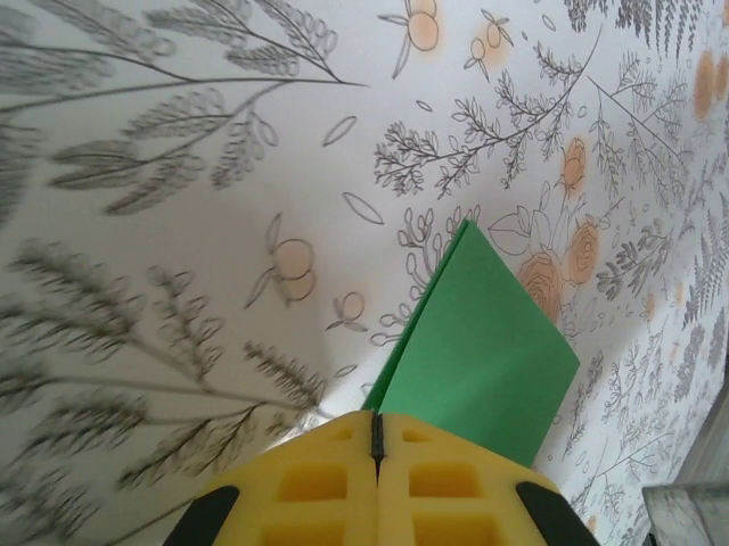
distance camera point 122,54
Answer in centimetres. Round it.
7
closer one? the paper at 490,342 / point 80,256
point 80,256
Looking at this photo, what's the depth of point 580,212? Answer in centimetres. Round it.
18
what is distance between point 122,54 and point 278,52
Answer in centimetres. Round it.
3
